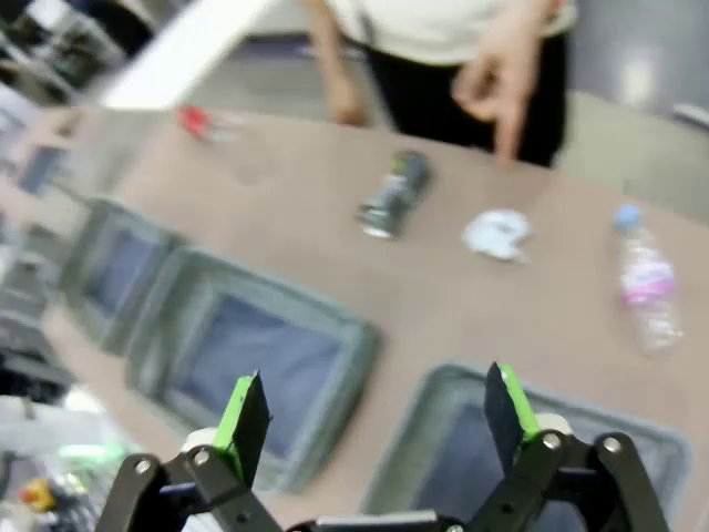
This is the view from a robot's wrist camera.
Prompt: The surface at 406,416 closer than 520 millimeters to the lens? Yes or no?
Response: Yes

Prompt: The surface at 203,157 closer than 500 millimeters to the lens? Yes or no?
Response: No

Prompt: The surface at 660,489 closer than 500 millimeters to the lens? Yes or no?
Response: Yes

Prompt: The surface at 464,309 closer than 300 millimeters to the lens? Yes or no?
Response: No

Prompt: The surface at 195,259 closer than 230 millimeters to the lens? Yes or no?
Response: No

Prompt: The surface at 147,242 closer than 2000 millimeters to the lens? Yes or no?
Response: Yes

